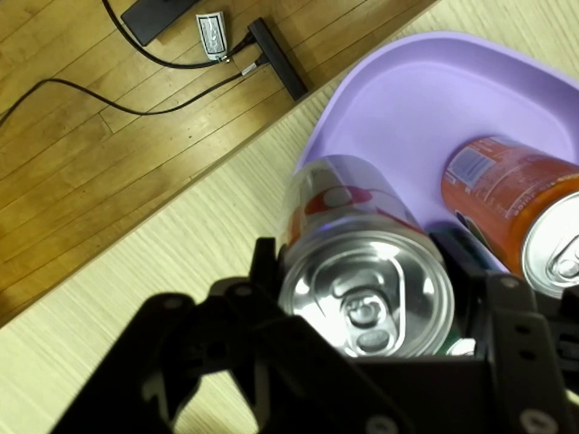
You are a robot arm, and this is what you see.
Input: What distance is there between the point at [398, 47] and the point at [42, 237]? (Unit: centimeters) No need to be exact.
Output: Straight line: 110 centimeters.
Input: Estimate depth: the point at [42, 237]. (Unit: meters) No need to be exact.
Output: It's roughly 1.10 meters from the lens.
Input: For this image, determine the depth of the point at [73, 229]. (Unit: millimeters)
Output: Its depth is about 1087 millimeters.
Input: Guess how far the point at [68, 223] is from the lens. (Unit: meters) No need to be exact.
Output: 1.08 meters or so.
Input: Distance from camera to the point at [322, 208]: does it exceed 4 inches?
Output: yes
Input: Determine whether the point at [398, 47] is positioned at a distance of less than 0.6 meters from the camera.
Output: yes
